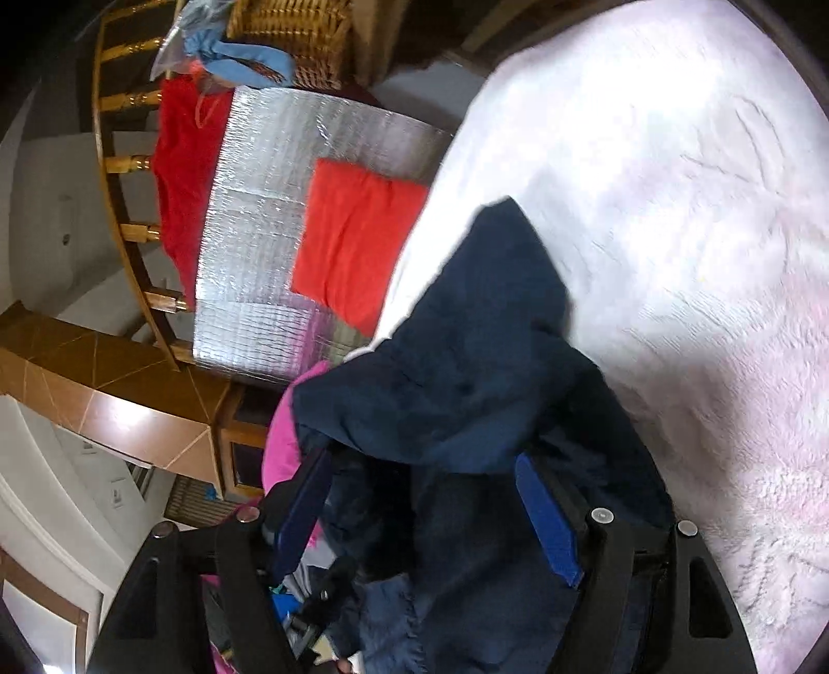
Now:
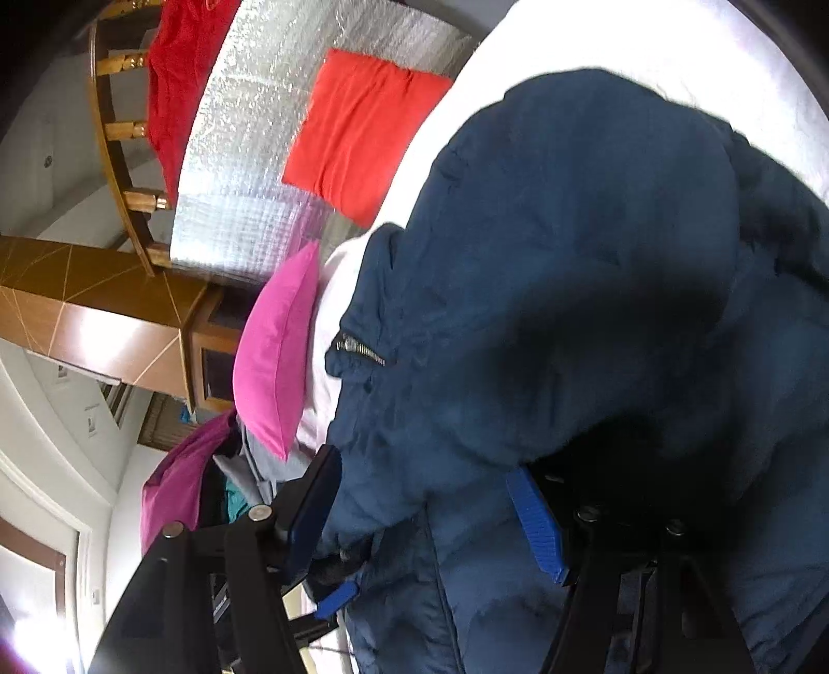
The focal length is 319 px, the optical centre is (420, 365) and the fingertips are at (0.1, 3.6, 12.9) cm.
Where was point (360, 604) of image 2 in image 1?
[375, 657]
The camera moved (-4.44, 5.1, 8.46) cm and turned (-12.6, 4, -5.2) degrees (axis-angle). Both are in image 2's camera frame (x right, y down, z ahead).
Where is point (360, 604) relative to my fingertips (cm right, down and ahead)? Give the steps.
Match in image 1: (375, 657)
Lens distortion: too large to triangulate
Depth ≈ 24.8 cm
Right of the camera ≈ -6.0 cm
Down from the camera ≈ 23.9 cm
Offset = (right, down, depth) − fingertips = (-6.0, 23.9, 24.8) − (0.1, 3.6, 12.9) = (-6.1, 20.3, 11.9) cm
Between the fingers? no
